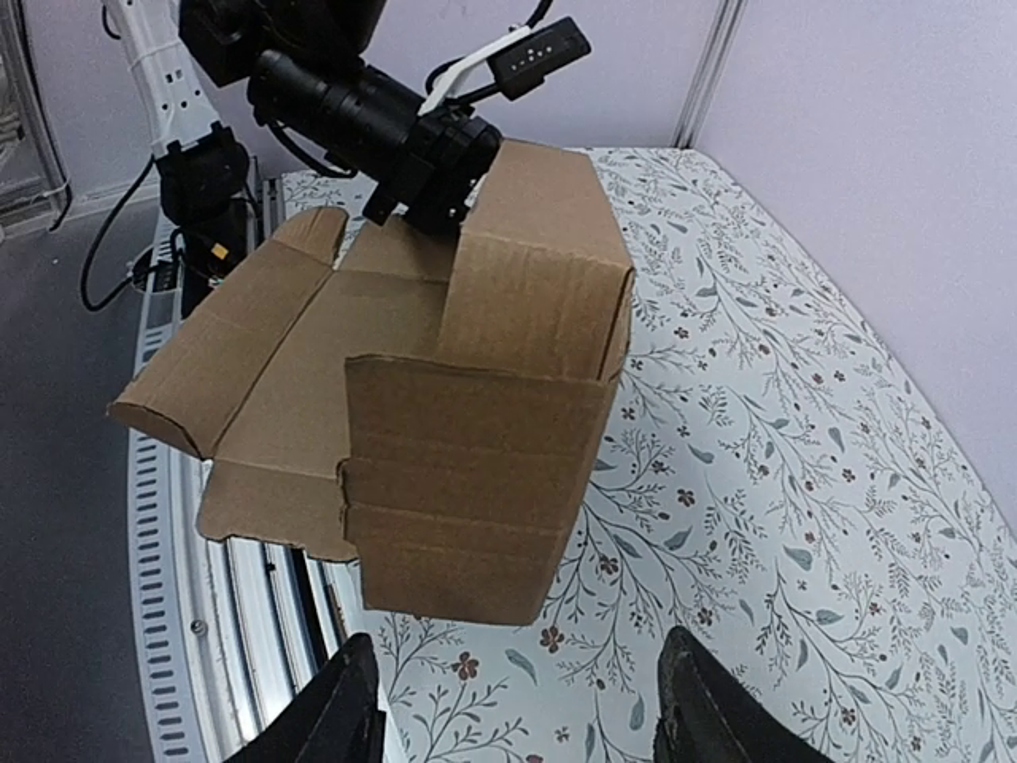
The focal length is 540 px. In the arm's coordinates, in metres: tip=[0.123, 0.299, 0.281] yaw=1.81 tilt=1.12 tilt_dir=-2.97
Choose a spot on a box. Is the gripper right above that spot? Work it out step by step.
Box: pixel (398, 409)
Spot straight below the gripper: (459, 723)
Error right in the picture ≈ -0.025 m
Error up in the picture ≈ 0.042 m
Picture right, in the arm's axes = (cos(yaw), sin(yaw)) = (cos(1.81), sin(1.81)) = (-0.237, 0.972)
Picture up, in the arm's axes = (-sin(yaw), cos(yaw)) = (-0.972, -0.237)
Move = error right × picture right + error up × picture up = -0.025 × (-0.237, 0.972) + 0.042 × (-0.972, -0.237) = (-0.035, -0.034) m
Target = tip + move = (0.123, 0.299) + (-0.035, -0.034) = (0.088, 0.265) m
Distance to move = √((-0.035)² + (-0.034)²) = 0.049 m
Lined up (within 0.02 m)? 0.049 ≥ 0.02, so no
